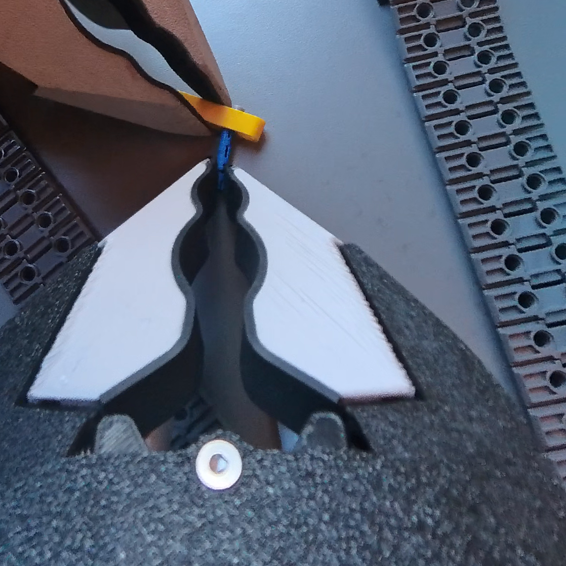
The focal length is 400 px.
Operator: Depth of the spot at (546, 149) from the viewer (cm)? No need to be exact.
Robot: roughly 15 cm
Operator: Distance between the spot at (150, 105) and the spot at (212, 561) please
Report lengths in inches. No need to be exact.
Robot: roughly 5 in
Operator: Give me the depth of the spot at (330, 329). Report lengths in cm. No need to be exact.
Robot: roughly 8 cm
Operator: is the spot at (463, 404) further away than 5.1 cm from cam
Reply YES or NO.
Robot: YES
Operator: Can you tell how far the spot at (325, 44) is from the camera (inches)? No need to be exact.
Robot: roughly 6 in
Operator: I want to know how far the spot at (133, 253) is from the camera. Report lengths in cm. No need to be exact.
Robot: roughly 9 cm
